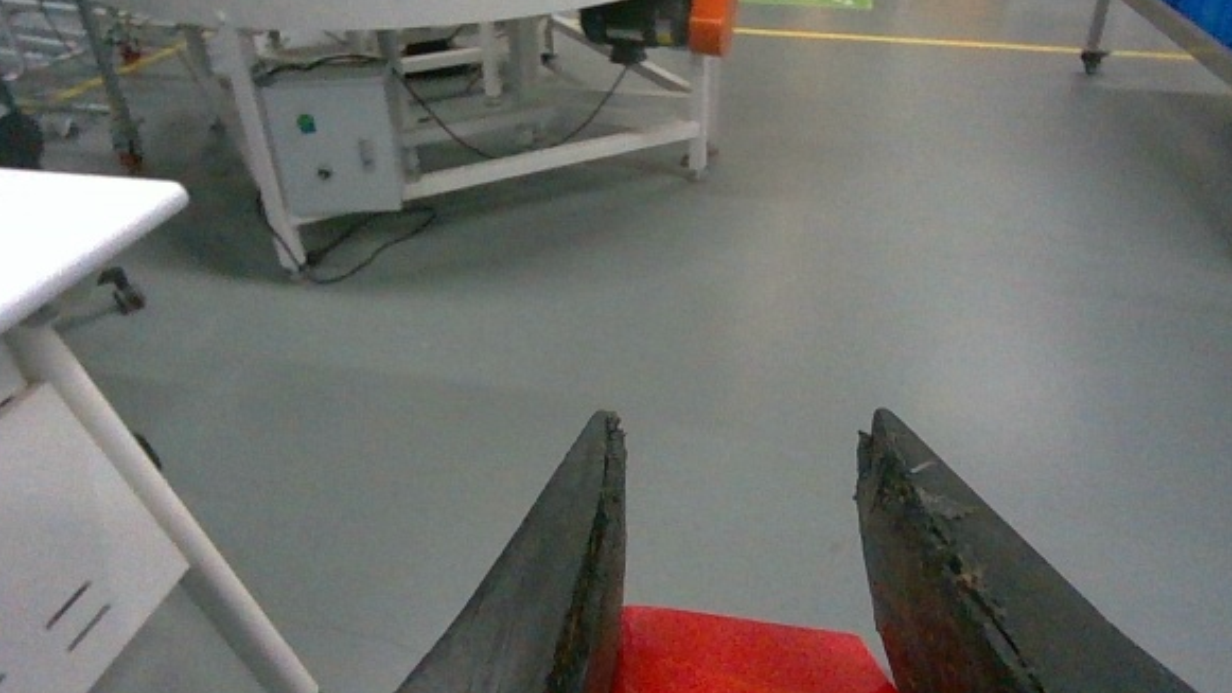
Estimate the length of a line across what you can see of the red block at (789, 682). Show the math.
Physical size ≈ 2.6 cm
Edges: (613, 682), (891, 682)
Size in pixels = 891 - 613 = 278 px
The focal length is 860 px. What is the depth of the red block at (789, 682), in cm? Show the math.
Distance = focal length · physical size / size in pixels = 860 · 2.6 / 278 = 8.0 cm
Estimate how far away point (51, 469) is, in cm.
78.1
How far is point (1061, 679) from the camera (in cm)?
6.3
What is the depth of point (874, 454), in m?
0.09
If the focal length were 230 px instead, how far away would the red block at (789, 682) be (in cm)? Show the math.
Distance = focal length · physical size / size in pixels = 230 · 2.6 / 278 = 2.2 cm
